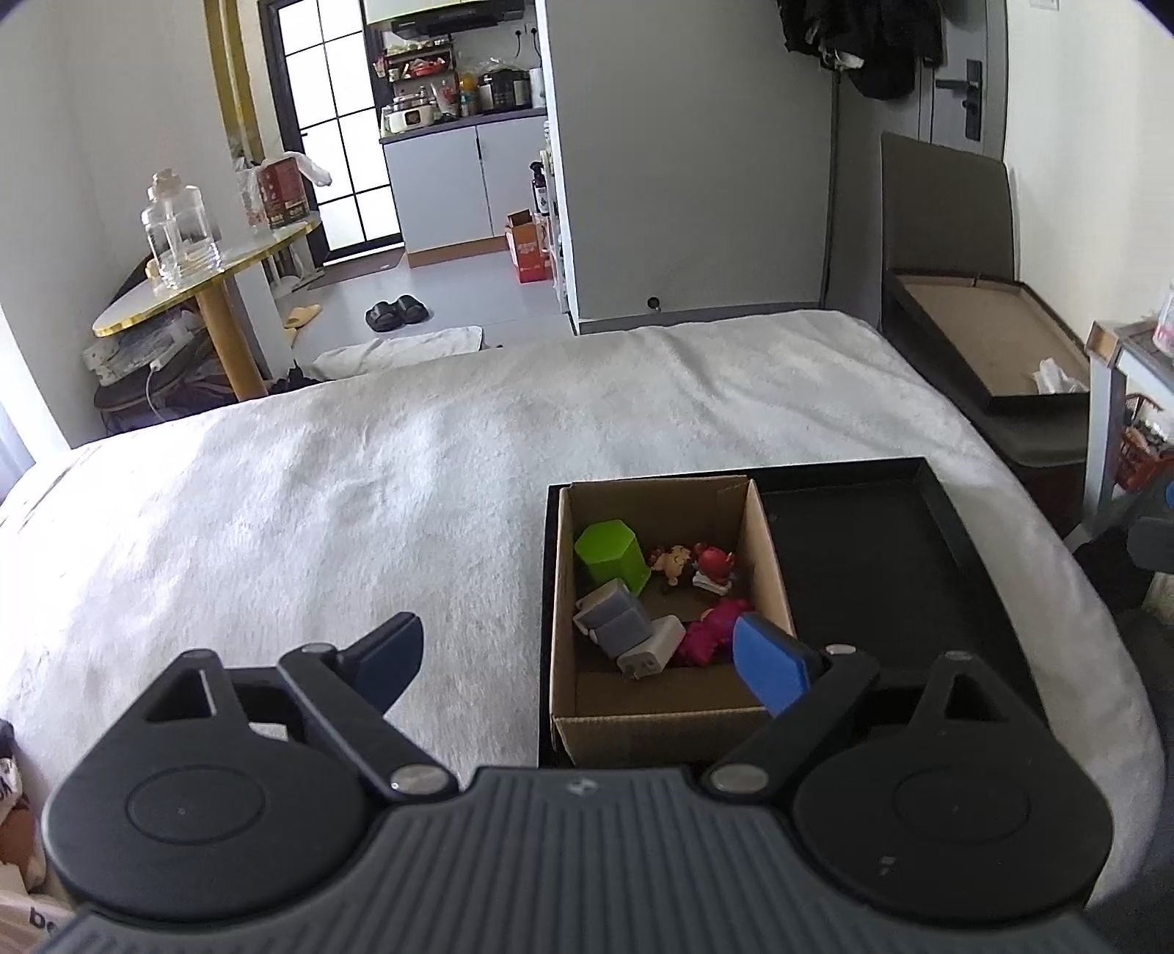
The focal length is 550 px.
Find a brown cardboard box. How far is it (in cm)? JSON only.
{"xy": [771, 557], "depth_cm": 33.4}
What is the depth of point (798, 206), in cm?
145.2
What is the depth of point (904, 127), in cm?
96.3
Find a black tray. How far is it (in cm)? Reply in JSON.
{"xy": [902, 557], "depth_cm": 42.0}
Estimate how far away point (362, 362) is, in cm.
171.1
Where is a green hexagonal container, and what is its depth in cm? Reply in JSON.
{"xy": [608, 551], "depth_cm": 38.9}
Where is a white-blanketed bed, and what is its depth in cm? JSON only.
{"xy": [439, 456], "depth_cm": 61.2}
